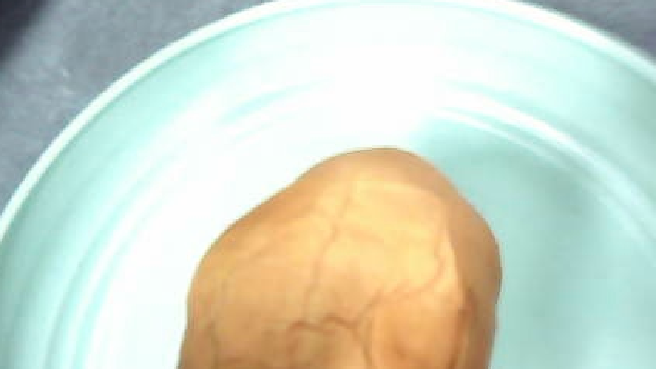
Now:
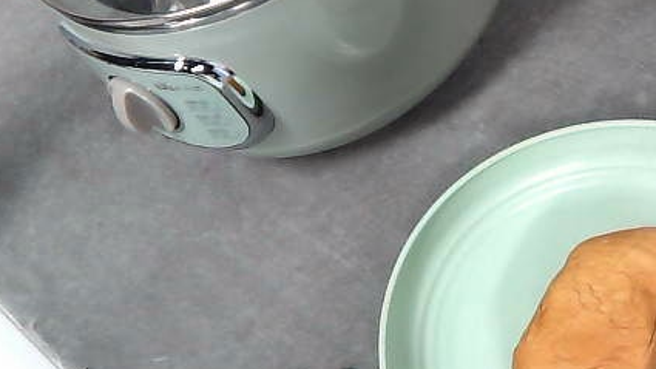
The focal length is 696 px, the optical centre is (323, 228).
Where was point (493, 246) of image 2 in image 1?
[126, 287]
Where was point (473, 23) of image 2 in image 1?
out of view
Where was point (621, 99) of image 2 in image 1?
out of view
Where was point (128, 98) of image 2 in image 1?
out of view
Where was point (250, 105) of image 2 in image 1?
out of view
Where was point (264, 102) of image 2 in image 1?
out of view
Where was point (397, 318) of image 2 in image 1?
out of view
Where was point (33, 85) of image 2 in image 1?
out of view
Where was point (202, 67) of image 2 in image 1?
out of view
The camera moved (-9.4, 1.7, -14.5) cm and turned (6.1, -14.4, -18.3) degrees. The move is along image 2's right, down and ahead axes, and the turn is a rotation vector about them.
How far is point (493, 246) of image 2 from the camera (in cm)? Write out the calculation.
Same point in image 1: (126, 287)
Lens distortion: small
Corrected for the turn = (126, 287) rotated by (-6.1, 14.4, 18.3) degrees = (282, 322)
Disparity in x = 282 - 493 = -211 px
Pixels from centre = 282 - 323 = -41 px
Depth = (focal length × move right - pixels from centre × move ahead) / disparity = (696 × (-9.4) - (-41) × (-14.5)) / (-211) = (-6542.4 - 594.5) / (-211) = -7136.9 / (-211) = 33.8 cm
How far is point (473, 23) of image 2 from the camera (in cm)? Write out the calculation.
Same point in image 1: out of view, so can't triangulate
Depth by eye ≈ 35.3 cm
